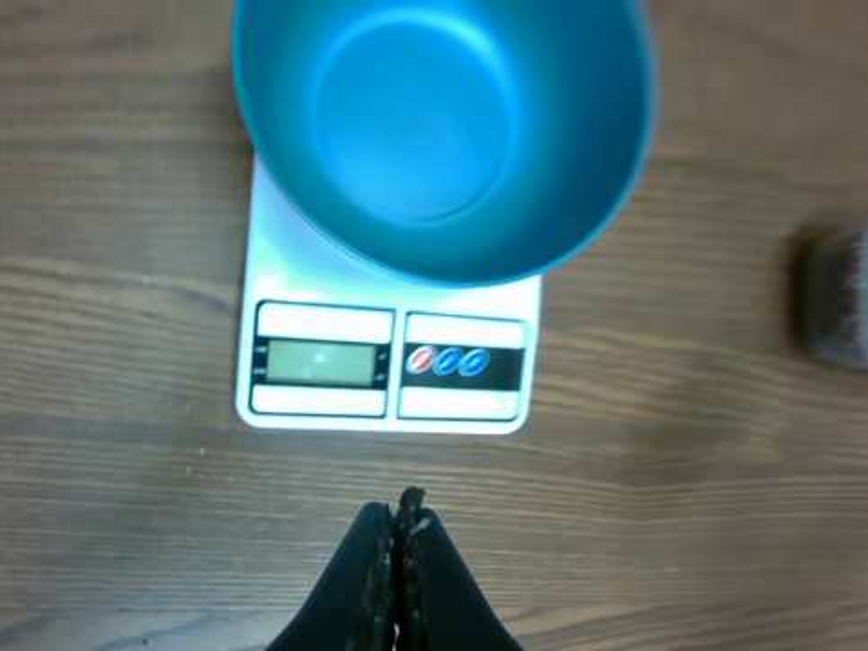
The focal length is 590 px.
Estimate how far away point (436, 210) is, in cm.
29.4
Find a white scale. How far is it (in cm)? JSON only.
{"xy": [380, 353], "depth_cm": 29.8}
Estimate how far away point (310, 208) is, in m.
0.23
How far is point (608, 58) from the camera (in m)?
0.26
